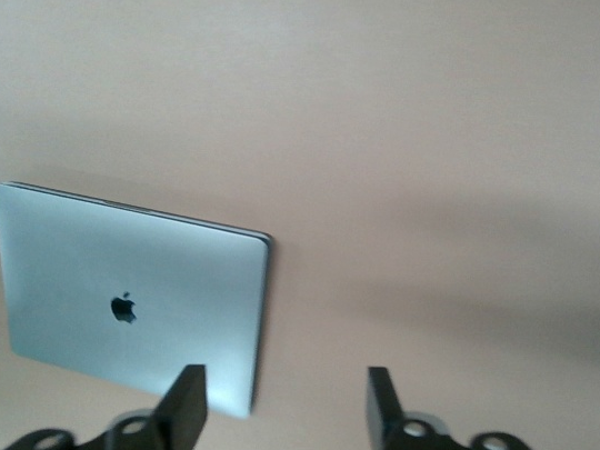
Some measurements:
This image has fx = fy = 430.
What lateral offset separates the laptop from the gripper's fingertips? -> Left 18.9 centimeters
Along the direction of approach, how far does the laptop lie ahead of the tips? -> 28.8 centimeters
